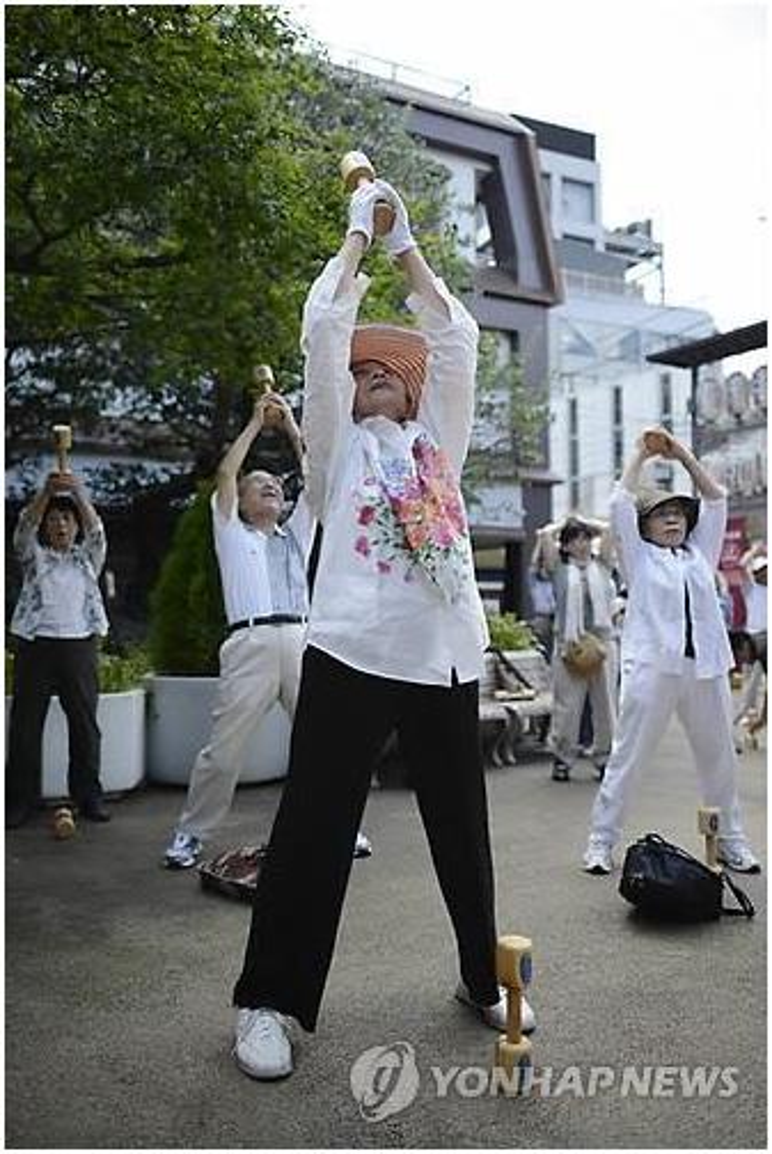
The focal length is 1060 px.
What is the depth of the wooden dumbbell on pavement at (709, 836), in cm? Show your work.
Edge pixels: (707, 807), (711, 869)
Actual span ≈ 22.4 cm
Span in pixels = √((711 - 707)² + (869 - 807)²) = 62 px
Depth = focal length · actual span / span in pixels = 1060 · 22.4 / 62 = 383.0 cm
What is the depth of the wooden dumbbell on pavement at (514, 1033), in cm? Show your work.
Edge pixels: (516, 935), (514, 1094)
Actual span ≈ 32.6 cm
Span in pixels = √((516 - 514)² + (1094 - 935)²) = 159 px
Depth = focal length · actual span / span in pixels = 1060 · 32.6 / 159 = 217.3 cm
